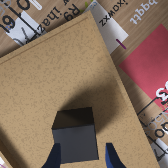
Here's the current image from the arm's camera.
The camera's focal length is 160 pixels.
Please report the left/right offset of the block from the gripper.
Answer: left: 0.2 in
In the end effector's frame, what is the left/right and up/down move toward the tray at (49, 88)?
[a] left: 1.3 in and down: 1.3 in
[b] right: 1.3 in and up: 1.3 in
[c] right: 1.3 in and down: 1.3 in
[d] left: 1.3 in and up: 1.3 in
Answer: [d]
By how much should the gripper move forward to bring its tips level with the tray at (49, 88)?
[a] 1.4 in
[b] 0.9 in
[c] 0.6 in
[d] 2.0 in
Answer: [d]
